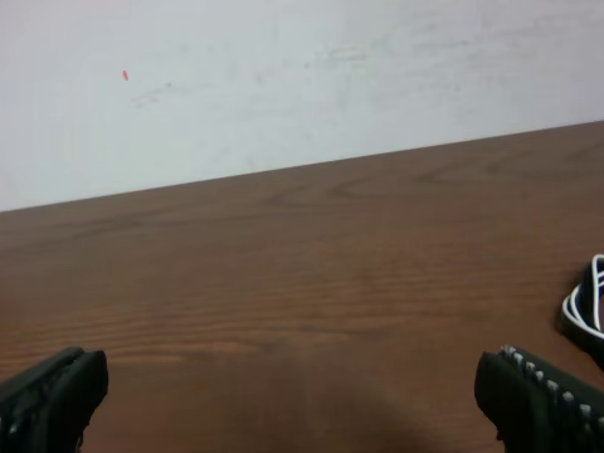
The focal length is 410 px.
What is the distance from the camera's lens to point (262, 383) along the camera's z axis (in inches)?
11.58

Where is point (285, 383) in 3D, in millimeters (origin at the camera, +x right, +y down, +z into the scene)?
(-12, 112, 292)

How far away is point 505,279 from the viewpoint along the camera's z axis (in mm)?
352

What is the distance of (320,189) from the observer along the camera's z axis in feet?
1.787

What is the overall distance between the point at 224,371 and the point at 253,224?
0.703 ft

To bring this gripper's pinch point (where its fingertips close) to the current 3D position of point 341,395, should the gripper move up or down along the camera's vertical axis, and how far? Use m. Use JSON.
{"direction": "down", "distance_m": 0.081}

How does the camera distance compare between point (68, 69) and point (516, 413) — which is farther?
point (68, 69)

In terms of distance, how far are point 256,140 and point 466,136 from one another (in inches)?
12.34

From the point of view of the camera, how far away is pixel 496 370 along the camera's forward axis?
0.303 feet

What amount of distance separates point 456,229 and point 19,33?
0.585 m

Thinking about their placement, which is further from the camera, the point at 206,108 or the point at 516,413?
the point at 206,108

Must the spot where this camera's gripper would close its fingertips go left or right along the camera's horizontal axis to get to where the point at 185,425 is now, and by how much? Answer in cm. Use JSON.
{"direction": "left", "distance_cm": 7.6}

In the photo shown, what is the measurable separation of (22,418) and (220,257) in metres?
0.375

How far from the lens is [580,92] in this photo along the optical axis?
592mm

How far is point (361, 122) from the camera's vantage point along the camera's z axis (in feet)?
1.950

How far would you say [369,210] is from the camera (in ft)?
1.575

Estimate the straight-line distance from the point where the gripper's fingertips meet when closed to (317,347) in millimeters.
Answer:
229

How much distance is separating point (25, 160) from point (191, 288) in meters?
0.393

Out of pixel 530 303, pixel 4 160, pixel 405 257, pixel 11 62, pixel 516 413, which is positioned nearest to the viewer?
pixel 516 413

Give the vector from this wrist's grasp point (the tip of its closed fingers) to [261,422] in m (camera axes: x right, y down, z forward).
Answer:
(-0.024, 0.095, 0.173)

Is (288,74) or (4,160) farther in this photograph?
(4,160)

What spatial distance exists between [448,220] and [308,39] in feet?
0.972

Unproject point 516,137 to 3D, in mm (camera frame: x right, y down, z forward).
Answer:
(315, -130, 603)

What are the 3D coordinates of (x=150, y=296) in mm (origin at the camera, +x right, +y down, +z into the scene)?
(-149, 69, 398)

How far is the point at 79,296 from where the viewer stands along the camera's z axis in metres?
0.414

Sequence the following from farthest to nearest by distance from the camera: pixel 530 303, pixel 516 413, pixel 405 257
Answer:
pixel 405 257 → pixel 530 303 → pixel 516 413

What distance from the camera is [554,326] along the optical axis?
0.304 m
